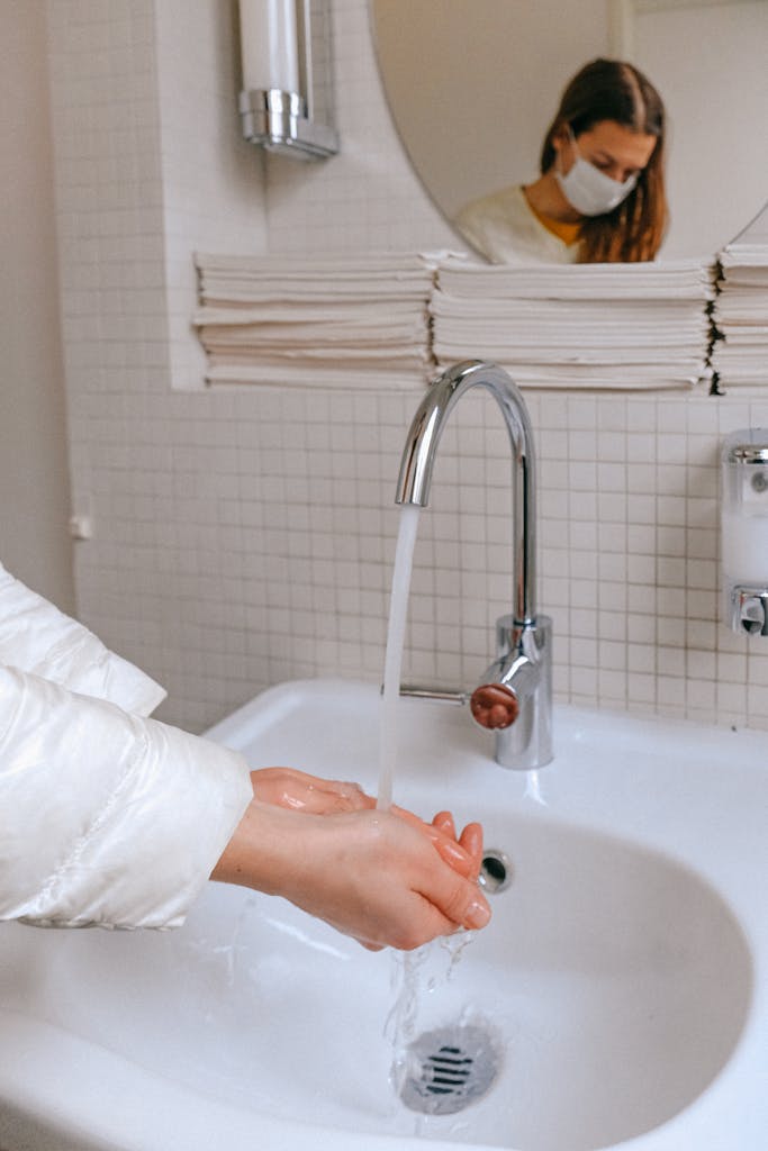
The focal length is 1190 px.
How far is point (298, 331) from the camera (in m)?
1.268
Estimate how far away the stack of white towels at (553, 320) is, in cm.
113.9
